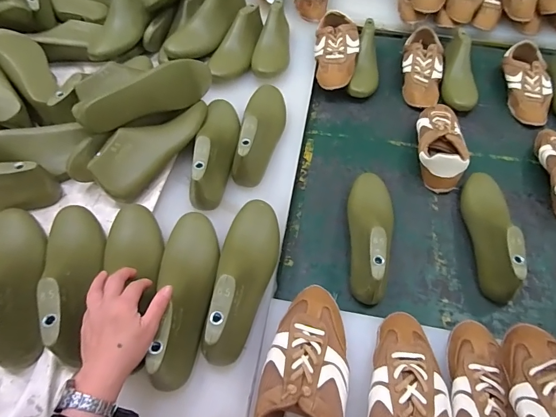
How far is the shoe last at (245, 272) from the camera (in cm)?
53.3
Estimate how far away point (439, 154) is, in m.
0.74
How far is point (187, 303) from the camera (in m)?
0.49
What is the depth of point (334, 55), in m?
0.88
